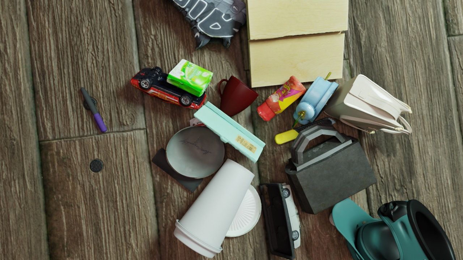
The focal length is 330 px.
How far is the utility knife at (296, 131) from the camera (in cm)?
89.5
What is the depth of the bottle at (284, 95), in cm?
86.4
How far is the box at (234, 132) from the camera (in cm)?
83.3
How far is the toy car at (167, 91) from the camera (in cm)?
85.8
